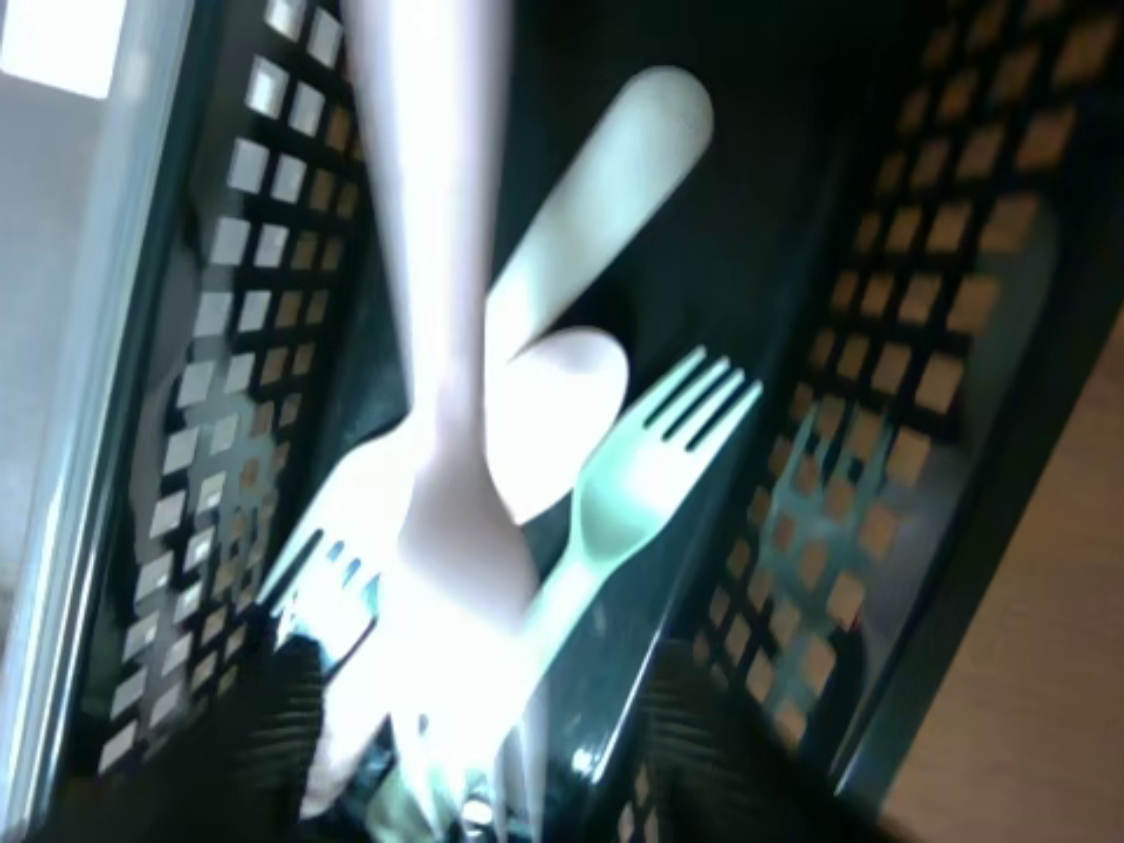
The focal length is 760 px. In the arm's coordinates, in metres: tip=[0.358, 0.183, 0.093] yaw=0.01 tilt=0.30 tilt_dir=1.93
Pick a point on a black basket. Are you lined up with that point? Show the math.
Black basket: pixel (891, 249)
Where the gripper would land: (519, 510)
Gap right in the image ≈ 0.070 m
Gap up in the image ≈ 0.059 m
Image right, in the arm's axes = (cos(yaw), sin(yaw)) = (cos(0.01), sin(0.01)) = (1.000, 0.010)
Image up, in the arm's axes = (-sin(yaw), cos(yaw)) = (-0.010, 1.000)
Move = gap right × image right + gap up × image up = 0.070 × (1.000, 0.010) + 0.059 × (-0.010, 1.000) = (0.069, 0.060) m
New position = tip + move = (0.358, 0.183) + (0.069, 0.060) = (0.427, 0.243) m
Length of the move = √(0.069² + 0.060²) = 0.091 m
Lined up (within 0.02 m)? 0.091 ≥ 0.02, so no
